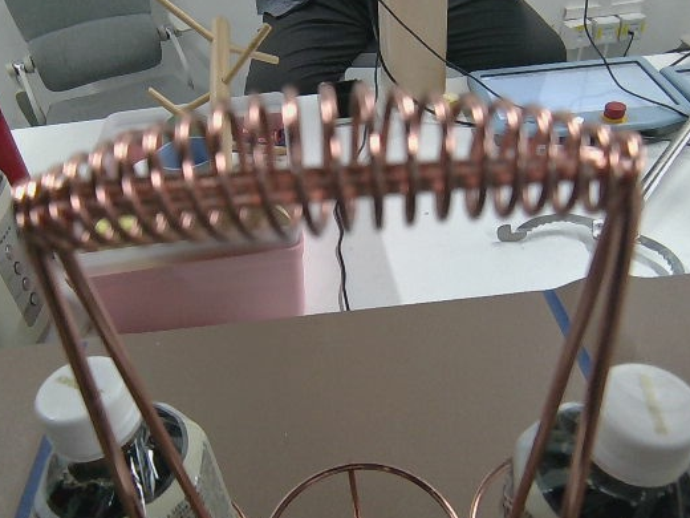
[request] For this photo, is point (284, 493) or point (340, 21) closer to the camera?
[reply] point (284, 493)
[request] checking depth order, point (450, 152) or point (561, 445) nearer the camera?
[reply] point (450, 152)
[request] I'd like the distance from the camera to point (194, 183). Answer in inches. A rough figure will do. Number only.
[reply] 3
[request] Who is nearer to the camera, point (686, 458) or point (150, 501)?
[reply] point (686, 458)
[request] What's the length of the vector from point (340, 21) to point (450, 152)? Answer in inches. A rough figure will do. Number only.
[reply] 50
